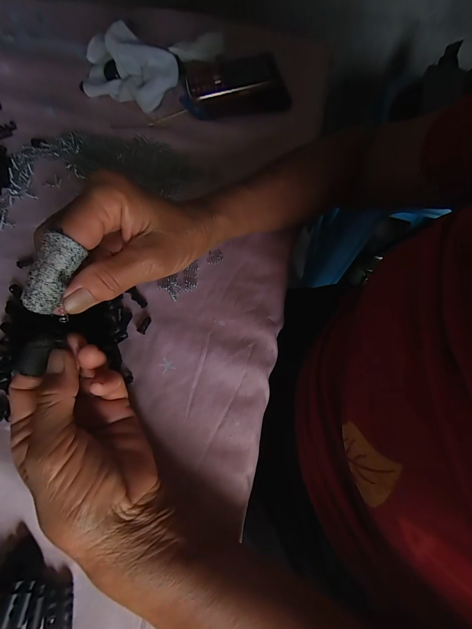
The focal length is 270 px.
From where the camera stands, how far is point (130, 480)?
17.2cm

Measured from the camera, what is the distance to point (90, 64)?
1.313 ft

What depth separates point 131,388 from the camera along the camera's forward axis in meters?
0.242

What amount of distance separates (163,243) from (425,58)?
30.98 inches

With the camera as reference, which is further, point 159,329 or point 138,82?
point 138,82

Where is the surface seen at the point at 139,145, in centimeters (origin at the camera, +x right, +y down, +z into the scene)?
(-12.3, -21.6, 34.9)

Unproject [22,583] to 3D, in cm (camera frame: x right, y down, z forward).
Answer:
(-14.3, 18.0, 18.4)

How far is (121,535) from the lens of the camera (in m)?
0.154

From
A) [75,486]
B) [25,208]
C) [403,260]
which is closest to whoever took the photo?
[75,486]

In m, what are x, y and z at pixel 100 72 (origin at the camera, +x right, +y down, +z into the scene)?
(-0.190, -0.339, 0.384)

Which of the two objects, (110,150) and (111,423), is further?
(110,150)

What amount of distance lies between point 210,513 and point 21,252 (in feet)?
1.027

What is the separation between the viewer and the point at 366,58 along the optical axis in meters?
0.627

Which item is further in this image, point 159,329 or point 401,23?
point 401,23

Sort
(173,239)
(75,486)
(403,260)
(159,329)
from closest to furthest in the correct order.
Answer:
(75,486), (173,239), (403,260), (159,329)

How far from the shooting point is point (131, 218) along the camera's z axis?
173 mm

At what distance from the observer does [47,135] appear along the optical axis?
359 millimetres

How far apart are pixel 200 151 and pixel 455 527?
41.5 cm

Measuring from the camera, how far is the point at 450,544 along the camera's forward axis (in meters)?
0.133

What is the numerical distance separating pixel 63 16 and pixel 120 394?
0.641m

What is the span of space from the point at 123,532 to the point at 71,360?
0.341 ft

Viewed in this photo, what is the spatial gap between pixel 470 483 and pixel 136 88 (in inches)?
20.22

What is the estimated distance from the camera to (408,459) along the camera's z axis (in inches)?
6.13
